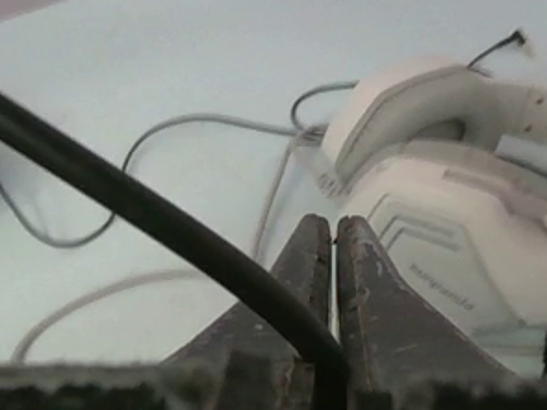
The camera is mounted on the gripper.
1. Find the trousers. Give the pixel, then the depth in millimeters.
I can't spot any trousers.
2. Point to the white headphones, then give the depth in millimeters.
<508, 192>, 383 mm
